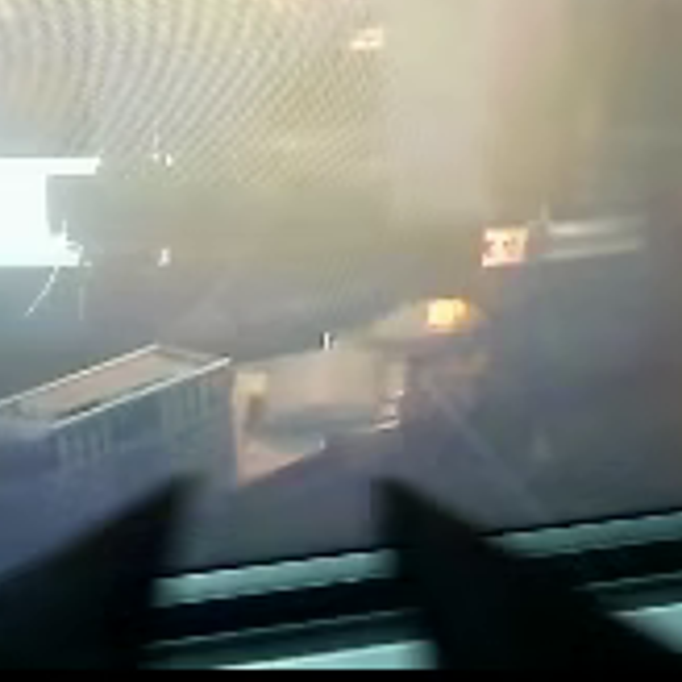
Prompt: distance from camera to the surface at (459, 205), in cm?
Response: It's 36.8 centimeters away.

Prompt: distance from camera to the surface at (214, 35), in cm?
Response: It's 33.0 centimeters away.

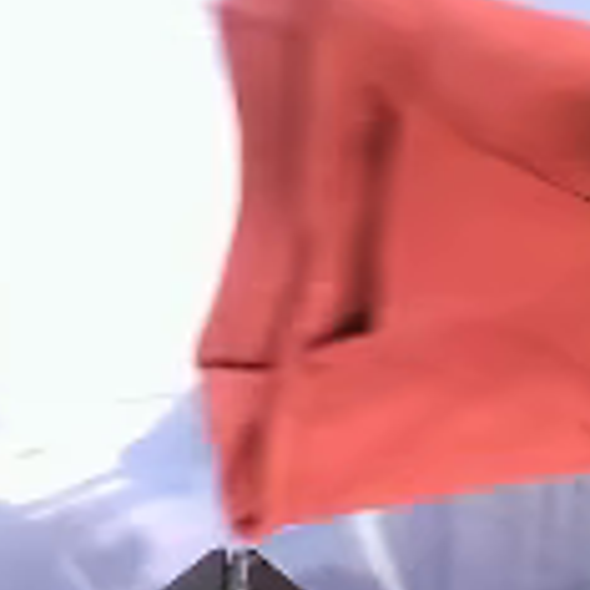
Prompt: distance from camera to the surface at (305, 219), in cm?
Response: It's 46.1 centimeters away.

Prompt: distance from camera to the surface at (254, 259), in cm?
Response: It's 46.3 centimeters away.

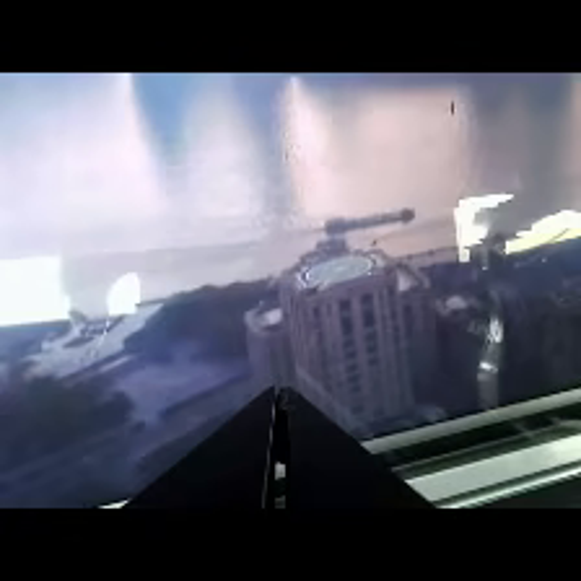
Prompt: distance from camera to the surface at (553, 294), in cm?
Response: It's 51.9 centimeters away.

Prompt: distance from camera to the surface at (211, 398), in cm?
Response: It's 45.7 centimeters away.

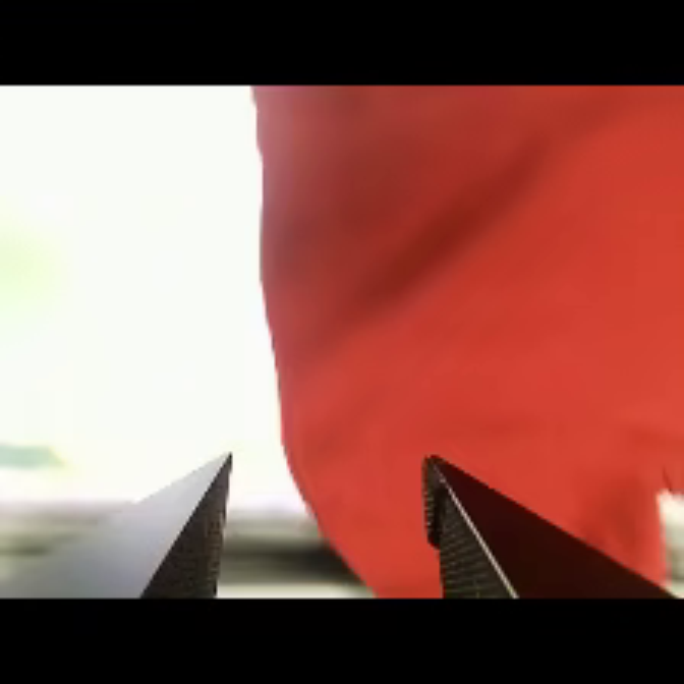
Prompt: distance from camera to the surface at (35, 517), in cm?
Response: It's 28.3 centimeters away.

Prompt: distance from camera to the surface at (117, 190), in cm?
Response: It's 21.2 centimeters away.

